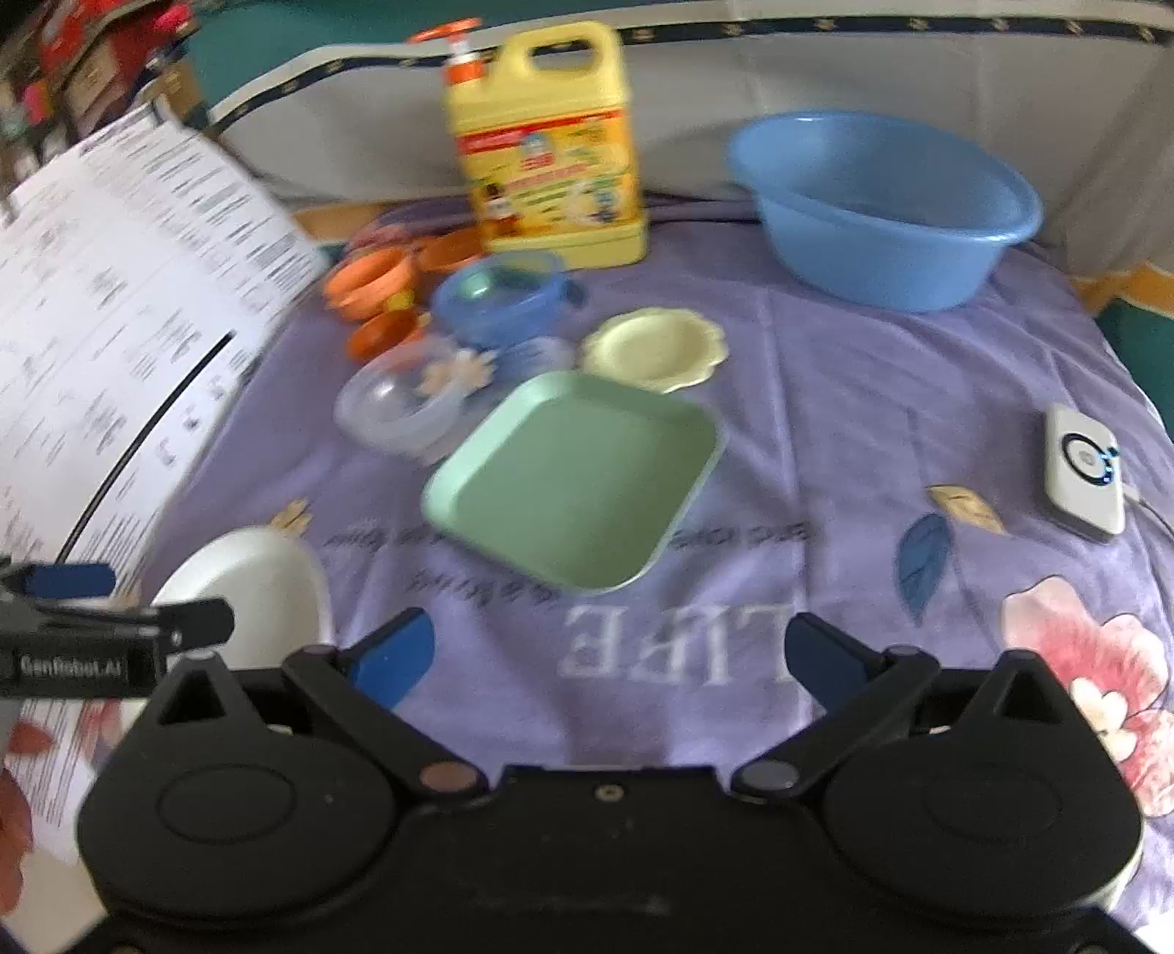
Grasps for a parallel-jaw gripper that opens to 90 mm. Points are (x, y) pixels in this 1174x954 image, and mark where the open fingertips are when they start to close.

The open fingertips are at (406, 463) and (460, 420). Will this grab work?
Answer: No

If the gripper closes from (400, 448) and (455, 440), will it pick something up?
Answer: No

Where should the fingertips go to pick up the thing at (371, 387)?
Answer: [[343, 430], [409, 410]]

